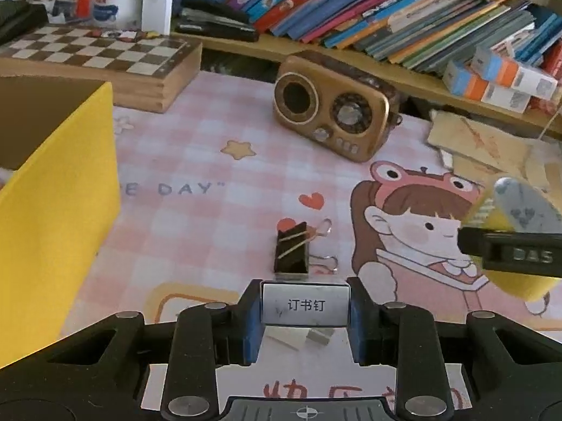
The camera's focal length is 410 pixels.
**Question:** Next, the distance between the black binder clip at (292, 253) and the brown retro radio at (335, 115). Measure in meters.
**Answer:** 0.174 meters

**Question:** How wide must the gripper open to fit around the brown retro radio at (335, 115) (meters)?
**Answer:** 0.090 meters

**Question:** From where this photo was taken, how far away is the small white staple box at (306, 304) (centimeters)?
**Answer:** 11.7 centimeters

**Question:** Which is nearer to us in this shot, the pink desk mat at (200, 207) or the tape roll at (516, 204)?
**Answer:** the tape roll

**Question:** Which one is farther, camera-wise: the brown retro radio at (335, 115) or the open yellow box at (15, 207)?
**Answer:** the brown retro radio

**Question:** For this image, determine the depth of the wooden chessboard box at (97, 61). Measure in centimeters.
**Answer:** 42.0 centimeters

